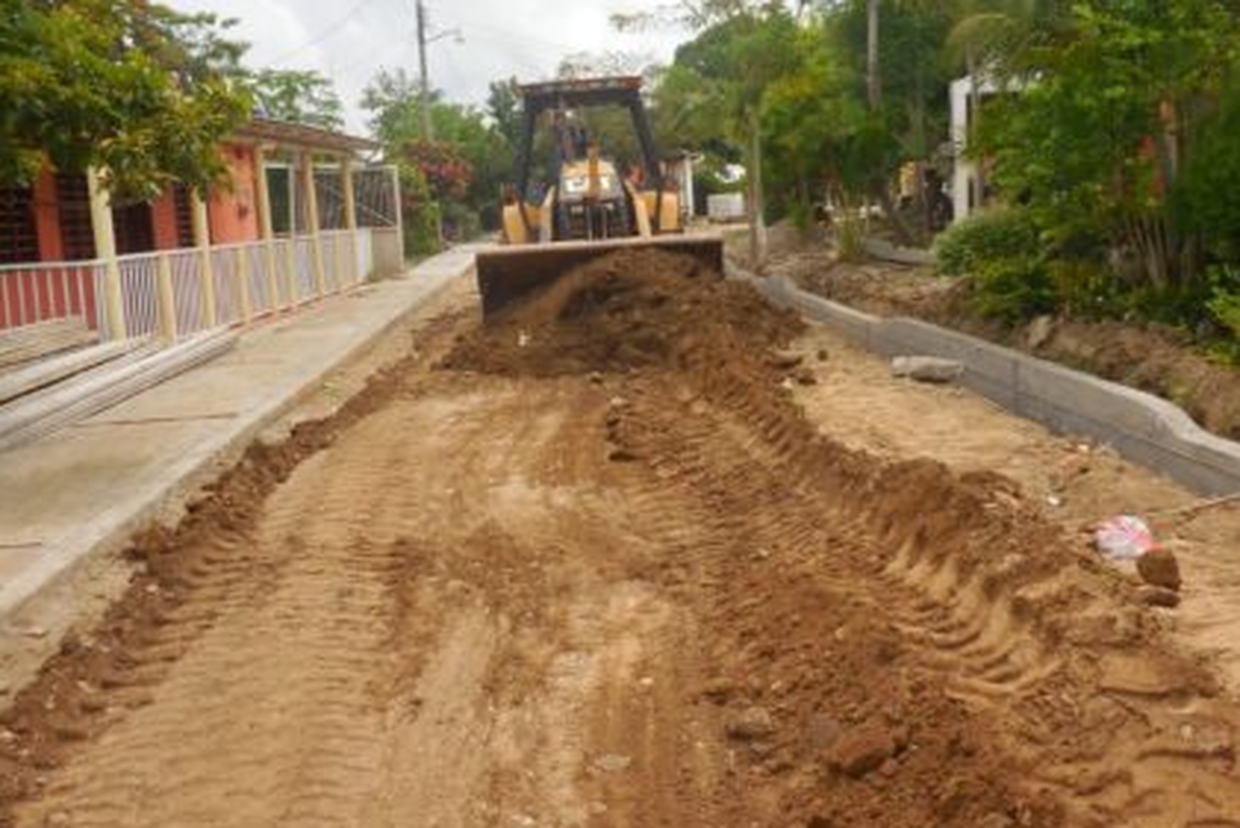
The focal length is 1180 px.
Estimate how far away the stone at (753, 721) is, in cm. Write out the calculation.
Edge pixels: (725, 725), (775, 724)
True size ≈ 16.1 cm
Apparent size = sqrt((775 - 725)^2 + (725 - 724)^2) = 50 px
Depth = focal length * true size / apparent size = 1180 * 16.1 / 50 = 380.0 cm
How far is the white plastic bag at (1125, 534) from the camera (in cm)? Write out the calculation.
Edge pixels: (1094, 538), (1155, 538)
True size ≈ 23.5 cm
Apparent size = 1155 - 1094 = 61 px
Depth = focal length * true size / apparent size = 1180 * 23.5 / 61 = 454.6 cm
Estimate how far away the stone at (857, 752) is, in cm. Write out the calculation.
Edge pixels: (829, 768), (893, 736)
True size ≈ 20.5 cm
Apparent size = sqrt((893 - 829)^2 + (768 - 736)^2) = 72 px
Depth = focal length * true size / apparent size = 1180 * 20.5 / 72 = 336.0 cm
